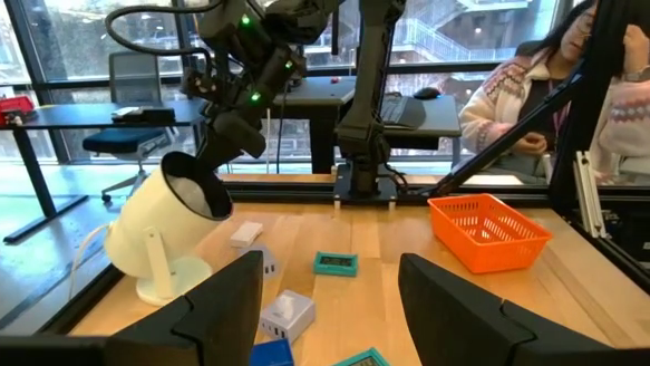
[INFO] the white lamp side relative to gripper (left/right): Left.
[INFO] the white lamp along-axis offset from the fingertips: 286 mm.
